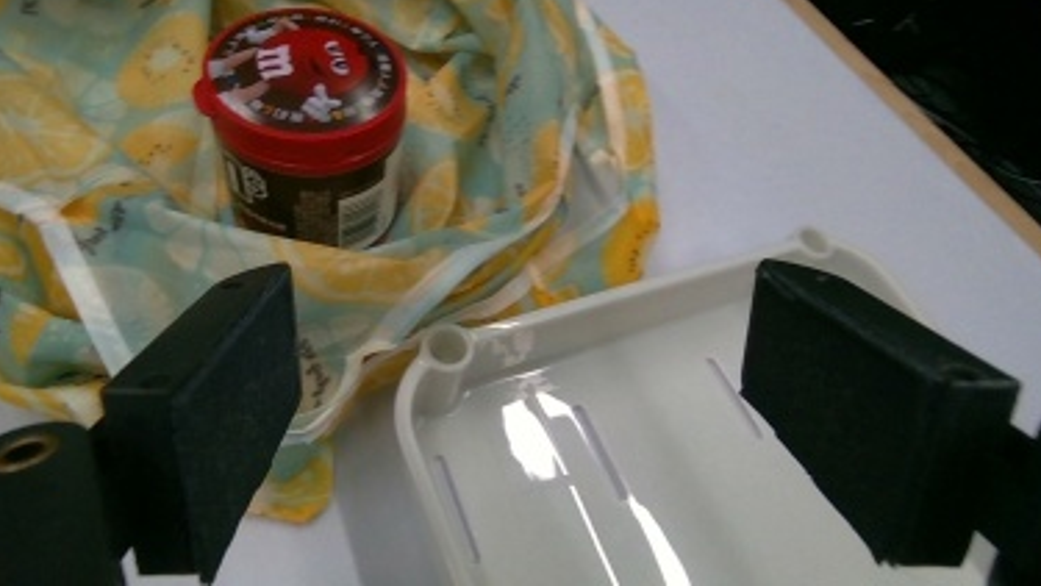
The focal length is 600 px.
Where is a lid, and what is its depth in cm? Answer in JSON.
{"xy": [301, 84], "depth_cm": 18.4}
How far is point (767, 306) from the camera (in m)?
0.091
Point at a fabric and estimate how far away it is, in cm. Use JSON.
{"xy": [56, 31], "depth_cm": 24.8}
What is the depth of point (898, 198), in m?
0.333
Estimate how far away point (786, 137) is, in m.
0.343
